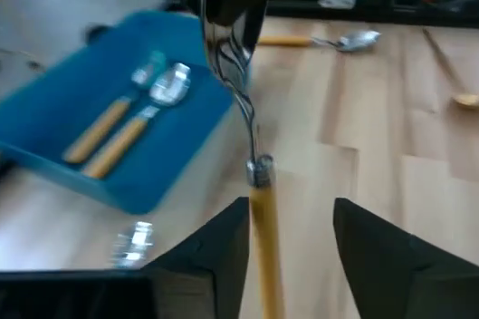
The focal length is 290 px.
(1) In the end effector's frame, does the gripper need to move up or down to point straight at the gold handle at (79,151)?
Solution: Down.
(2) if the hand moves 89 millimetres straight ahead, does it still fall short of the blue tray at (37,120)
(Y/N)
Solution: Y.
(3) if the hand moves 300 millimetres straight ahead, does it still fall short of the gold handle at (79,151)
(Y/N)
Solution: N.
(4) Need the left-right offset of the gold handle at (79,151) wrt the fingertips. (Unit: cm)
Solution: Left 21.6 centimetres.
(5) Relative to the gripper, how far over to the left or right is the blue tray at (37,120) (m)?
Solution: Left 0.262 metres.
